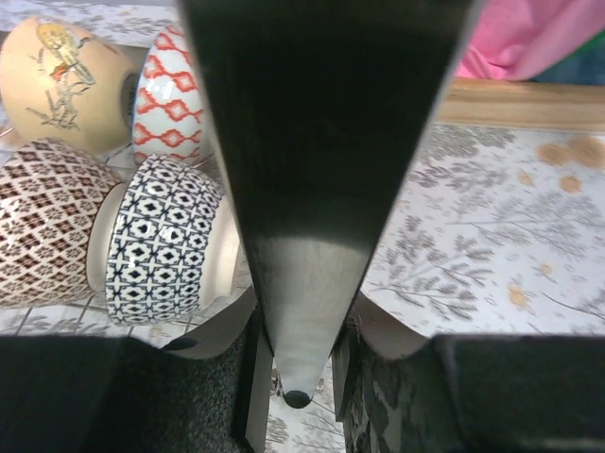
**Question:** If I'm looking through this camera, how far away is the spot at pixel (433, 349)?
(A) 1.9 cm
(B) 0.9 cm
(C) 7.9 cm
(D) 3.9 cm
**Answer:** D

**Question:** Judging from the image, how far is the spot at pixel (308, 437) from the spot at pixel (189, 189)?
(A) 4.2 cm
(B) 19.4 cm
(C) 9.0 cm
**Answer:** B

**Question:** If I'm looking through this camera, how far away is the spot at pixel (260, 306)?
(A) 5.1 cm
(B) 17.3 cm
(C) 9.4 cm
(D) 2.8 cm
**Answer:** C

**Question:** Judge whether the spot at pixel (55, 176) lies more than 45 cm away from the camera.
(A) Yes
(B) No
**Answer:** B

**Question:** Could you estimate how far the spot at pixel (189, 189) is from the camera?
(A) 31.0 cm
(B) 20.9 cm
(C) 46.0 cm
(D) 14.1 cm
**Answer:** B

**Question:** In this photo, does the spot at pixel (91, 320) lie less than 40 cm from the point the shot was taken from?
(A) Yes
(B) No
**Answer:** A

